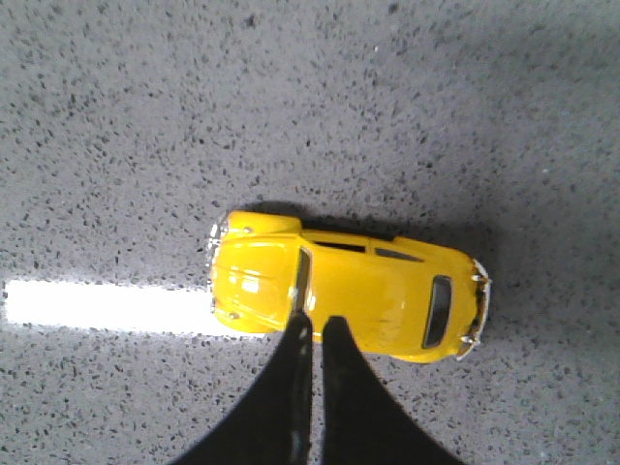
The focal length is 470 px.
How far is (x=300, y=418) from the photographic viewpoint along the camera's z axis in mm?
77

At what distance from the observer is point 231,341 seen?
0.208 meters

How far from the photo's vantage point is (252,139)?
20.5cm

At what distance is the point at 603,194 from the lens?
20.0 cm

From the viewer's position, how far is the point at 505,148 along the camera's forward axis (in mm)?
201

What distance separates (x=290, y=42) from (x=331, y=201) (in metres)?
0.070

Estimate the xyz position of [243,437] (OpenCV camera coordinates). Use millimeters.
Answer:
(-10, 31, 69)

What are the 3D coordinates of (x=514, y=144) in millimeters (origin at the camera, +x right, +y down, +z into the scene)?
(85, -33, 201)

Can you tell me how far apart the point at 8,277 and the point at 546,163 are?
23.7 centimetres

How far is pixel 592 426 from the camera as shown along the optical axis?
20.2 cm

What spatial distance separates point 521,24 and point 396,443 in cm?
19.1

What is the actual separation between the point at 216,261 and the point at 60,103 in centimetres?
10.0

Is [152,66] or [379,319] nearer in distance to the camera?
[379,319]

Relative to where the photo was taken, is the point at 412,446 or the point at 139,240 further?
the point at 139,240

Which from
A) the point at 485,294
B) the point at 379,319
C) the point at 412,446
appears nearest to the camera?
the point at 412,446

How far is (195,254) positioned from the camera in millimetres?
207

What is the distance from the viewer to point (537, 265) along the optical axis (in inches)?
7.93

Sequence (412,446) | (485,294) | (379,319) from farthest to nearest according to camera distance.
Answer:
(485,294)
(379,319)
(412,446)

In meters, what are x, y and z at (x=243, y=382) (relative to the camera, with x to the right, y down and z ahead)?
(-0.031, 0.070, 0.208)

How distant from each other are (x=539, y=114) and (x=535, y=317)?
0.279 ft

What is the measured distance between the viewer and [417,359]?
181 millimetres

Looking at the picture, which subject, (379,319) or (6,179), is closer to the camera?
(379,319)

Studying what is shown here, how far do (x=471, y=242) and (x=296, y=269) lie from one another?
79 millimetres
